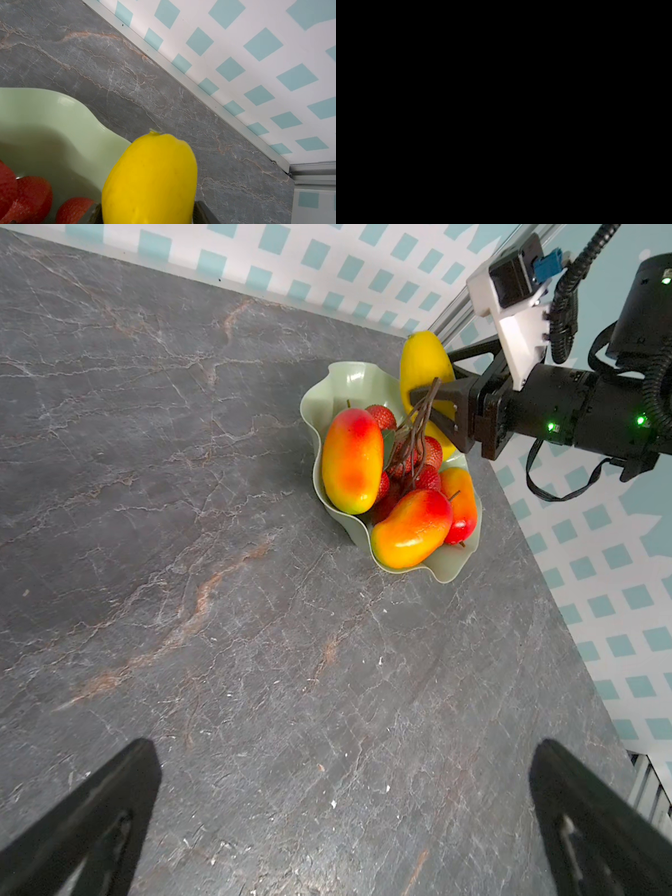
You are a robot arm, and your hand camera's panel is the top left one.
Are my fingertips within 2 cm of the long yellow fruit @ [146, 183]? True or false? False.
